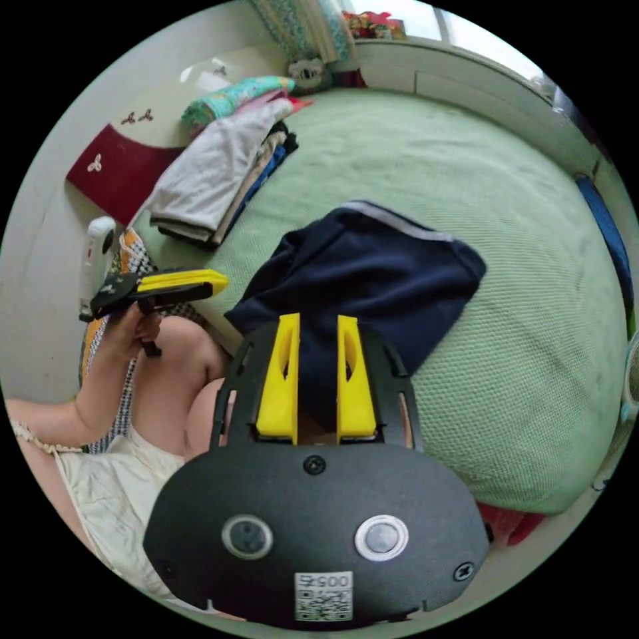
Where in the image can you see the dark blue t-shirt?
(373,273)

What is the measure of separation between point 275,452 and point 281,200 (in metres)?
0.423

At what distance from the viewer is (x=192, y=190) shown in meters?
0.280

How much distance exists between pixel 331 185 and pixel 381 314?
29.0 cm

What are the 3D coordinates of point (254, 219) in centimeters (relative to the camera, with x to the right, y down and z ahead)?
(-14.4, -22.5, 34.8)

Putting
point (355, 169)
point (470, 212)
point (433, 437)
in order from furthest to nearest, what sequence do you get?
1. point (355, 169)
2. point (470, 212)
3. point (433, 437)

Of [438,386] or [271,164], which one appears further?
[271,164]

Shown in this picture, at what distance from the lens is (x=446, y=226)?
233 millimetres

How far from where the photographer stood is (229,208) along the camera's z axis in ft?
1.058

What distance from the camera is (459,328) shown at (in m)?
0.199

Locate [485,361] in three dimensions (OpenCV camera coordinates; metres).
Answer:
(0.206, 0.047, 0.177)

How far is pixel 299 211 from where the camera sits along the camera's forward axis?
0.318 meters

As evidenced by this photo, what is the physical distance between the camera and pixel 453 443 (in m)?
0.168

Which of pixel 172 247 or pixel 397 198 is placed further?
pixel 172 247

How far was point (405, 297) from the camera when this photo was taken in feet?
0.686

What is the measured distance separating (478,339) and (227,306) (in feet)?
1.316

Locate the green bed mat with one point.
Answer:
(532,333)

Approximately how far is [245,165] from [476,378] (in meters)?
0.538

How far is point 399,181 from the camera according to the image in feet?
0.916
